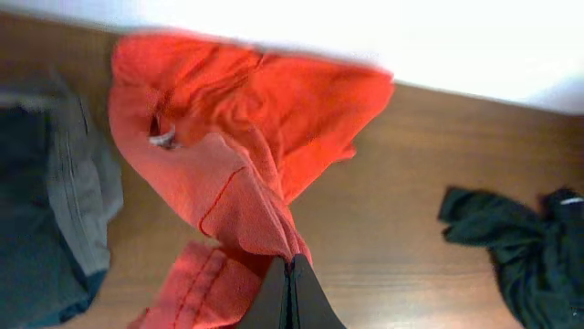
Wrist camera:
Euclidean the red shirt at (246,137)–the surface at (308,139) - 11.5 cm
Euclidean the surface at (106,164)–the surface at (311,290) - 41.0 cm
Euclidean the surface at (303,106)–the surface at (208,67) - 17.7 cm
Euclidean the surface at (290,193)–the surface at (380,277) - 22.5 cm
closest between the surface at (106,164) and the surface at (208,67) - the surface at (106,164)
the red shirt at (246,137) depth estimate - 47.6 cm
